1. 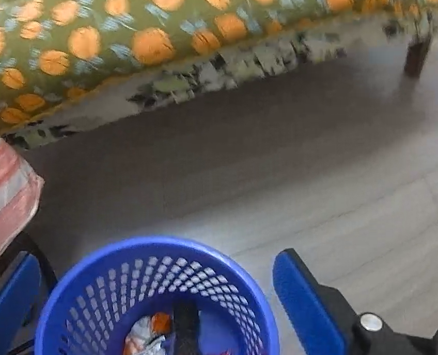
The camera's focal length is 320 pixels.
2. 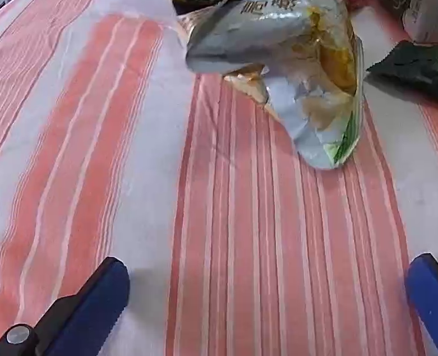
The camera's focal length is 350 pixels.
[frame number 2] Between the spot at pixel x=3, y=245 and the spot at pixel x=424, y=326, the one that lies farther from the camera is the spot at pixel x=3, y=245.
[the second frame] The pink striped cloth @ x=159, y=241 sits 5.0 inches from the camera.
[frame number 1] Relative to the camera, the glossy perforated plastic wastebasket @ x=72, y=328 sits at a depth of 13.2 inches.
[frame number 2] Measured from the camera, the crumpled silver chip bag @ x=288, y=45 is 4.7 inches away.
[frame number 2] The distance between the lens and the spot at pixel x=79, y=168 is 5.9 inches.
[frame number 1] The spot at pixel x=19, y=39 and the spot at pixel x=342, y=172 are 26.4 inches apart.
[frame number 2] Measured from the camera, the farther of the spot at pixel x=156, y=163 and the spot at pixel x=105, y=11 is the spot at pixel x=105, y=11.
